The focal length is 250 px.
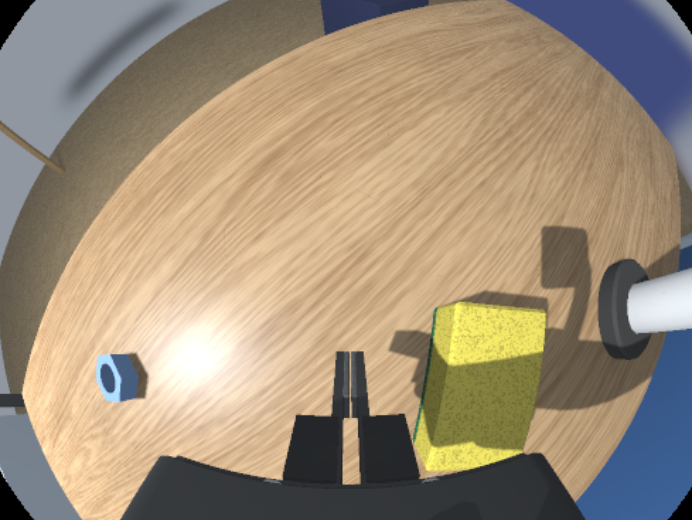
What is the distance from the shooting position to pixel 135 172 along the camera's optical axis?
0.645 feet

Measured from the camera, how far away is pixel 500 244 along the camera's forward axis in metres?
0.154

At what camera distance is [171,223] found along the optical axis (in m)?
0.175

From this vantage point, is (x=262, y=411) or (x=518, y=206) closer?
(x=262, y=411)

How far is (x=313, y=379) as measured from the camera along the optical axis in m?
0.141

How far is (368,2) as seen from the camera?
94.2cm

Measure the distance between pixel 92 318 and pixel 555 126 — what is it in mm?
517

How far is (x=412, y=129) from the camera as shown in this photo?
0.594ft

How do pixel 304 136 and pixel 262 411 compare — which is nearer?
pixel 262 411

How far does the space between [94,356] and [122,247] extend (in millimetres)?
116

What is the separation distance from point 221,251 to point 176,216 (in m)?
0.062

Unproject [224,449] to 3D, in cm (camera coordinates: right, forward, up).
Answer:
(-8.6, 12.9, -13.2)

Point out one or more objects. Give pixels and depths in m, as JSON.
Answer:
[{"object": "nut", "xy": [122, 377], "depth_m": 0.127}, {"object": "sponge", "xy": [479, 384], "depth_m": 0.098}]

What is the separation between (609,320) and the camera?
119 millimetres

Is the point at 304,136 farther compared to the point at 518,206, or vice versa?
the point at 304,136

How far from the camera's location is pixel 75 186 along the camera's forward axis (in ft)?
4.313

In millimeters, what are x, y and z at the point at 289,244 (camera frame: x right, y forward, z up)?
(-37, 163, 10)

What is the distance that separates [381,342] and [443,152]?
0.145 metres
